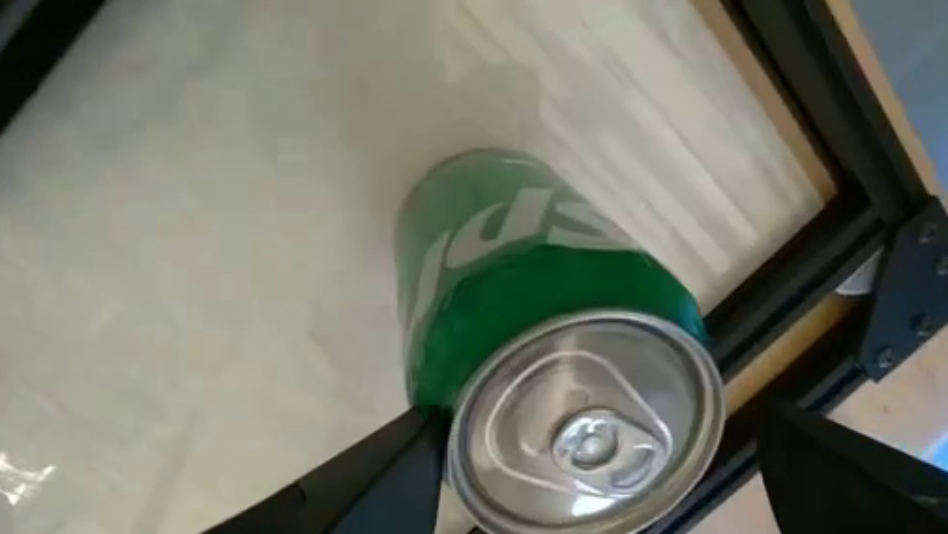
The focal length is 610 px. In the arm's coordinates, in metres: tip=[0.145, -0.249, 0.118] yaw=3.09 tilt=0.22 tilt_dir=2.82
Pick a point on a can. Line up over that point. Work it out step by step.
Can: at (553, 328)
Spot straight below the gripper: (602, 435)
Error right in the picture ≈ -0.009 m
Error up in the picture ≈ 0.021 m
Picture right, in the arm's axes = (cos(yaw), sin(yaw)) = (cos(3.09), sin(3.09)) = (-0.999, 0.052)
Picture up, in the arm's axes = (-sin(yaw), cos(yaw)) = (-0.052, -0.999)
Move = error right × picture right + error up × picture up = -0.009 × (-0.999, 0.052) + 0.021 × (-0.052, -0.999) = (0.008, -0.021) m
New position = tip + move = (0.145, -0.249) + (0.008, -0.021) = (0.153, -0.270) m
Length of the move = √(0.008² + (-0.021)²) = 0.022 m
Lined up to begin with (within 0.02 m)? 0.022 ≥ 0.02, so no
